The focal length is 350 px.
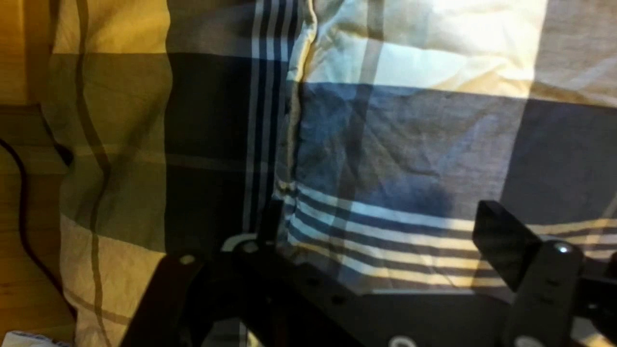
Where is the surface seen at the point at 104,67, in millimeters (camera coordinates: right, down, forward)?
(-153, -80, 264)

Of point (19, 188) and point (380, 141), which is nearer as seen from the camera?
point (380, 141)

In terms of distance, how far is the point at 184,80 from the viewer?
10.00 inches

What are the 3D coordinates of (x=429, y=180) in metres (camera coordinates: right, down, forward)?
(0.057, 0.003, 0.172)

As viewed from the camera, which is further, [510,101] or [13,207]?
[13,207]

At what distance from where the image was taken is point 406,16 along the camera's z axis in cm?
16.4

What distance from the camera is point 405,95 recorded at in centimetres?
16.7

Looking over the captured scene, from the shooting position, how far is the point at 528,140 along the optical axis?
16.6 centimetres

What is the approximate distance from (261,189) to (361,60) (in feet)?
0.430

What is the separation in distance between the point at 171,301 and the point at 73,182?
11.68 inches

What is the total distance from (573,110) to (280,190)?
15.7 cm

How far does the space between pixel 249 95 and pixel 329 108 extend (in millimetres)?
87

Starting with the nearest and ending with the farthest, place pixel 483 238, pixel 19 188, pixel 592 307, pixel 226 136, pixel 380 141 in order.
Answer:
1. pixel 592 307
2. pixel 483 238
3. pixel 380 141
4. pixel 226 136
5. pixel 19 188

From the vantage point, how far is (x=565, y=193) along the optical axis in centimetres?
17.8

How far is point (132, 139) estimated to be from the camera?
277 mm

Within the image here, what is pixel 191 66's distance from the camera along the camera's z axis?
0.824 ft

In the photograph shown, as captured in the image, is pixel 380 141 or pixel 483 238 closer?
pixel 483 238

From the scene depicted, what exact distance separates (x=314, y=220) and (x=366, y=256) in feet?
0.115

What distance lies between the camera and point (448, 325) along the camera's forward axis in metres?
0.084

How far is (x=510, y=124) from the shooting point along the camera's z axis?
0.538ft

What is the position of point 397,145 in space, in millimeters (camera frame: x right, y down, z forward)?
(42, -14, 172)

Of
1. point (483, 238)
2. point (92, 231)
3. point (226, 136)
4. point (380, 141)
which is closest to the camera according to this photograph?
point (483, 238)

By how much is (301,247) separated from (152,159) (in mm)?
146
